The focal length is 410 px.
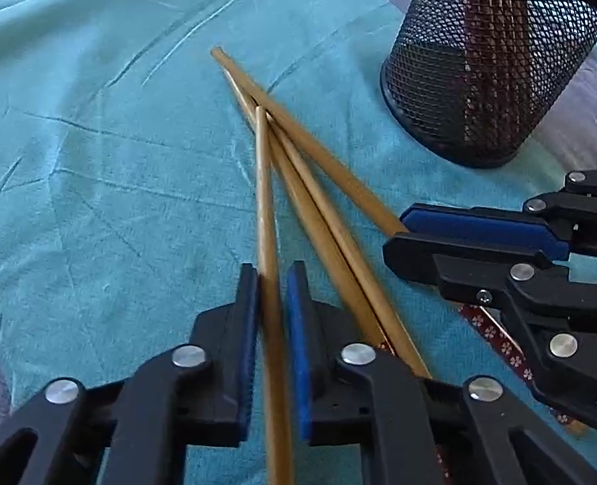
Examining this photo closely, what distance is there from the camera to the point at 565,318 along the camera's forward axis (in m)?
0.085

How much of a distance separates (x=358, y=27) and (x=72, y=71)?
0.464ft

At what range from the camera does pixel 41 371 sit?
10.0cm

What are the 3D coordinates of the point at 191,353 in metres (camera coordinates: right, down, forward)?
(-0.021, 0.023, 0.080)

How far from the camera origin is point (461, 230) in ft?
0.407

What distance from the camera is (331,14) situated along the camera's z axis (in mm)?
190

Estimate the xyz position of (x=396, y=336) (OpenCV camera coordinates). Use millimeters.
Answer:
(29, 29, 120)

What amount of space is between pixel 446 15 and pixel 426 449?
0.439 feet

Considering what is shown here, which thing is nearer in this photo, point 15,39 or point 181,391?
point 181,391

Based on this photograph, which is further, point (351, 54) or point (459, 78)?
point (351, 54)

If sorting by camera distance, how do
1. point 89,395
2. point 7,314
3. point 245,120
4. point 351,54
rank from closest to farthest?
1. point 89,395
2. point 7,314
3. point 245,120
4. point 351,54

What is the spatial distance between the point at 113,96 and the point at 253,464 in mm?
141

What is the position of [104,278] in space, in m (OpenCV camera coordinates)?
(-0.059, 0.013, 0.117)

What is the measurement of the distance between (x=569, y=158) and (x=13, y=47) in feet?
0.924

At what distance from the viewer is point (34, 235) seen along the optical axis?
116 millimetres

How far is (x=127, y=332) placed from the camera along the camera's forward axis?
112mm

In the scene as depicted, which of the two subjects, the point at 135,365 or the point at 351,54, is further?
the point at 351,54

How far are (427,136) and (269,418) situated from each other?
0.120m

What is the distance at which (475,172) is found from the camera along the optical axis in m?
0.161

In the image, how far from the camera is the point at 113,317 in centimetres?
11.2

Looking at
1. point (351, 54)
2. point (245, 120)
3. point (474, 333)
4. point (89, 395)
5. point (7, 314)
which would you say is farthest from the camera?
point (351, 54)

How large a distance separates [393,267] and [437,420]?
67mm

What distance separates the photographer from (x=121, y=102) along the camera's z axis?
14.4 cm
